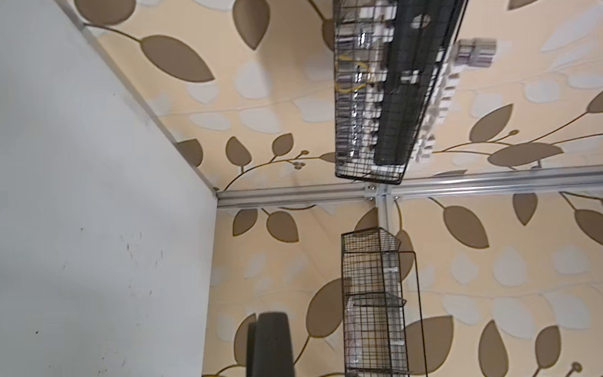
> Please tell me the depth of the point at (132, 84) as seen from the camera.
Around 60.2 centimetres.
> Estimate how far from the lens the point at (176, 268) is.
Roughly 66.3 centimetres.
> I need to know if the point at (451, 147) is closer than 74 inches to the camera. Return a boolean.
True
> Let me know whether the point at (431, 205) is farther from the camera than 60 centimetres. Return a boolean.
True
